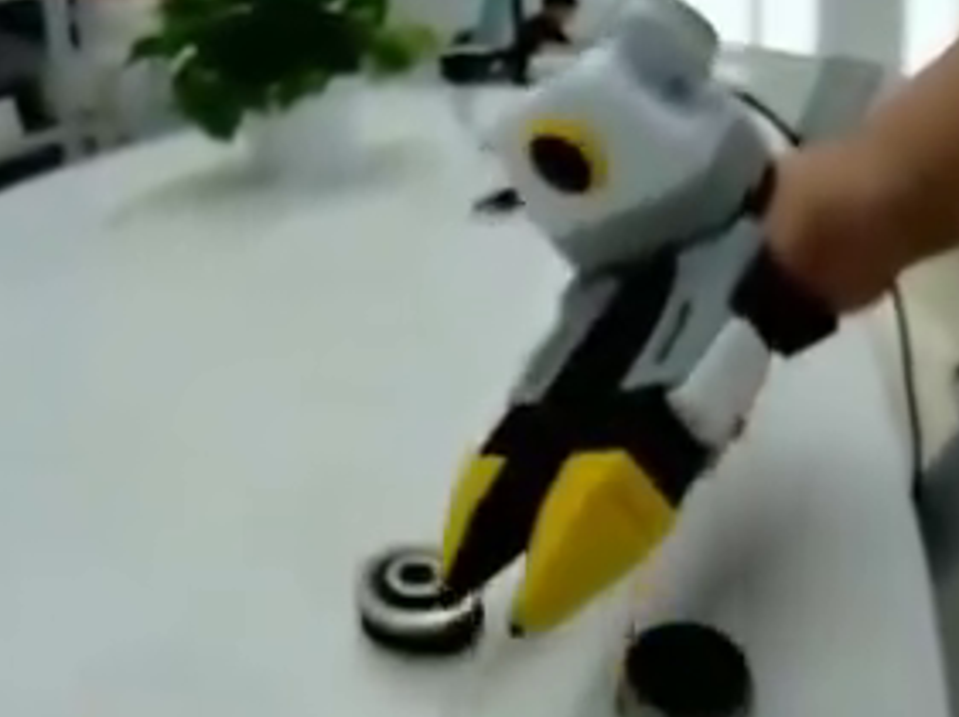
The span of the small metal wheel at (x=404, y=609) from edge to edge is 4.0 cm.
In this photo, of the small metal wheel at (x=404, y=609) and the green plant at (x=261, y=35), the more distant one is the green plant.
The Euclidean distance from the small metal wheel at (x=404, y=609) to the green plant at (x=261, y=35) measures 70.9 cm.
